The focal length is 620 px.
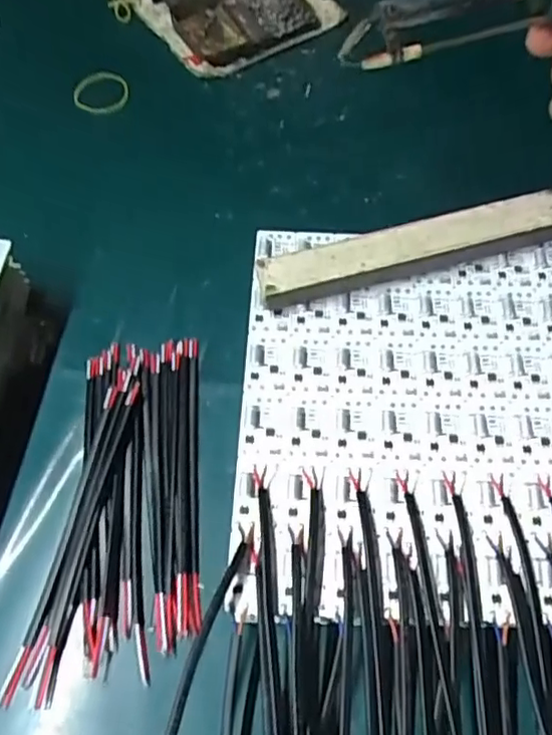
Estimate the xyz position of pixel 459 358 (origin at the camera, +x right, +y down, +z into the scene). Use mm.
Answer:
(110, -5, 364)

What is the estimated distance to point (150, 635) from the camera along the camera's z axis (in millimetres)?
315

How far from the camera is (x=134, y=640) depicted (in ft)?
1.029

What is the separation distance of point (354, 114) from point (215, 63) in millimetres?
124

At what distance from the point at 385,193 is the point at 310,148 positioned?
0.073m

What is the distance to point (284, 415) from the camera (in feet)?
1.145

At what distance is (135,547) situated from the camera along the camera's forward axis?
1.104 ft

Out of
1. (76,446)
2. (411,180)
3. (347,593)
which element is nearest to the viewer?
(347,593)

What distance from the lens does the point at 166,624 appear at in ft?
1.033

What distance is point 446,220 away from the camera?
383mm

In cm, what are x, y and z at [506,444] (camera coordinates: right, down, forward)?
(12.8, 4.3, 33.5)

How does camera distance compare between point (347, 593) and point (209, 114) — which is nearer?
point (347, 593)

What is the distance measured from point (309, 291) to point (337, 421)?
0.080 metres

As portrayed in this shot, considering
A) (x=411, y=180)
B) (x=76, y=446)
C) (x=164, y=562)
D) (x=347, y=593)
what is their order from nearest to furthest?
(x=347, y=593)
(x=164, y=562)
(x=76, y=446)
(x=411, y=180)

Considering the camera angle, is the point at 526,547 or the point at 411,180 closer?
the point at 526,547

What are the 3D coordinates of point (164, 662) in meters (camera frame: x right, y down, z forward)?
(-0.057, 0.150, 0.310)

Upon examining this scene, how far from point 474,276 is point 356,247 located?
0.263 ft

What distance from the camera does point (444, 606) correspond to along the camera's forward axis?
11.62 inches

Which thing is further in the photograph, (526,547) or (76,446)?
(76,446)

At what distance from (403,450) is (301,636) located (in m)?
0.112

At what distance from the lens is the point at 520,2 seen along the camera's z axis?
32.1cm

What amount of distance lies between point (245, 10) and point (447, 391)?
391mm

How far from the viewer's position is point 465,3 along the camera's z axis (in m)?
0.314
